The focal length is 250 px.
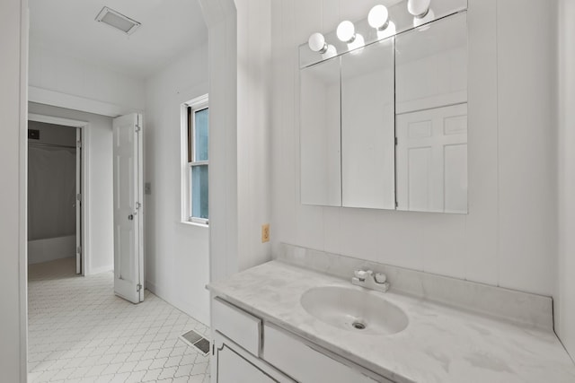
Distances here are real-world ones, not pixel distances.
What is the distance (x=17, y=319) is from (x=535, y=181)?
1968mm

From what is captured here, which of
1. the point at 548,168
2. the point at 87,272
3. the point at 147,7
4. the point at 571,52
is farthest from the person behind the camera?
the point at 87,272

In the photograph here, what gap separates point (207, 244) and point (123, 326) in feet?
3.42

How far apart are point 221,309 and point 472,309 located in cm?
94

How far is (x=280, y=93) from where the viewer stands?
1.49 m

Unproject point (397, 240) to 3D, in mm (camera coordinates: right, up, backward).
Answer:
(473, -212, -1087)

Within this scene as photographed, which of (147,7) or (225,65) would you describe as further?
(147,7)

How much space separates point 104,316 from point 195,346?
1.16m

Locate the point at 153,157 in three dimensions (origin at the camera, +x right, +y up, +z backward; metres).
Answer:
(-1.53, 0.39, -2.88)

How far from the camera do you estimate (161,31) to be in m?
2.16

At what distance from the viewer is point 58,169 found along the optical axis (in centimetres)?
451

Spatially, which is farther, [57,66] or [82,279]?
[82,279]

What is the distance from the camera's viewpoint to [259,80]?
1.46 meters

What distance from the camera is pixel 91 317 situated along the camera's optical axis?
7.90ft

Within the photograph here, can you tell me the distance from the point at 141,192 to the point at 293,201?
206cm

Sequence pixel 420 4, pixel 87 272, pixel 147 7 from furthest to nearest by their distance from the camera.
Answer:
pixel 87 272, pixel 147 7, pixel 420 4

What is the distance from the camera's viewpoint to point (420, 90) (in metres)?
1.00

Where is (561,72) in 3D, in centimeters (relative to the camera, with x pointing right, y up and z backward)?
(78, 34, -72)

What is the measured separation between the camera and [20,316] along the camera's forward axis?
103 centimetres

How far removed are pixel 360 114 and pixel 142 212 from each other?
2.54 metres

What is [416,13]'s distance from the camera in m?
0.97

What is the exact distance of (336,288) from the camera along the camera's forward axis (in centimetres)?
113

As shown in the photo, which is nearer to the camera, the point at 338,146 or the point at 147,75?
the point at 338,146
